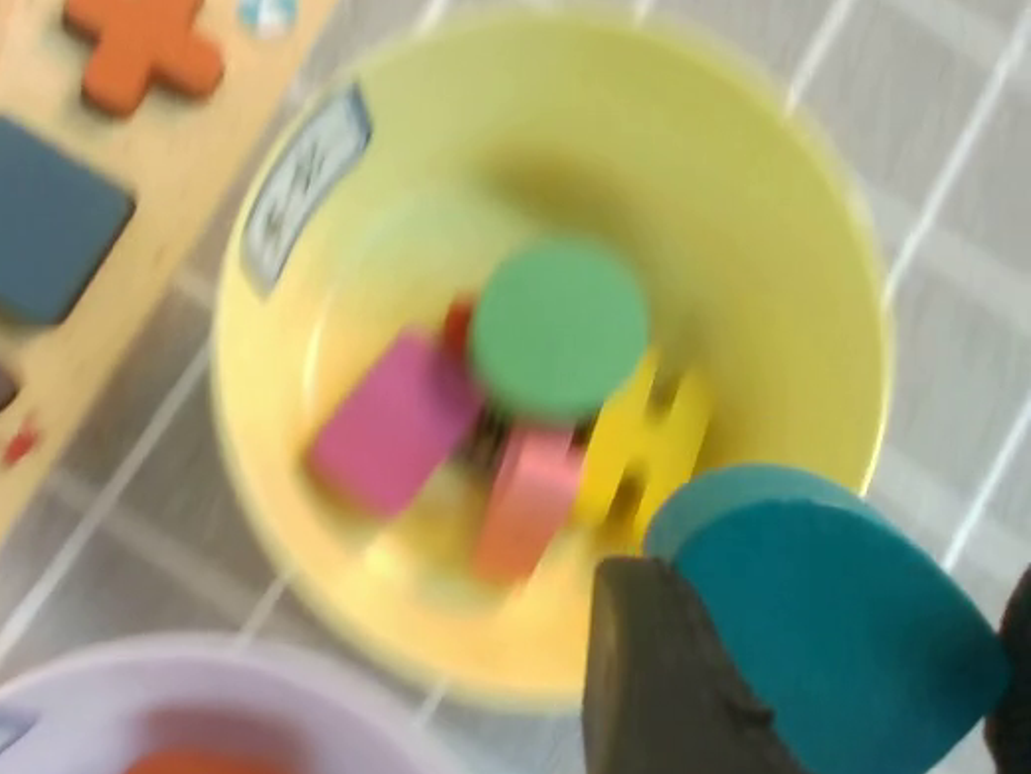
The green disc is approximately 3.9 cm in width.
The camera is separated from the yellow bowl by 24.0 cm.
